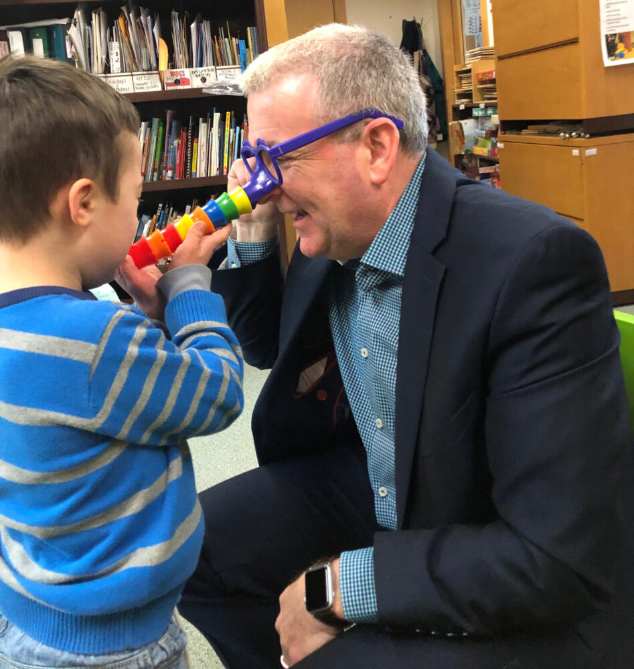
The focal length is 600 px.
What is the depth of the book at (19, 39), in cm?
274.0
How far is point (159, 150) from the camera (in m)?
2.934
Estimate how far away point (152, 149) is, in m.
2.920
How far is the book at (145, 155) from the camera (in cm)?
291.6
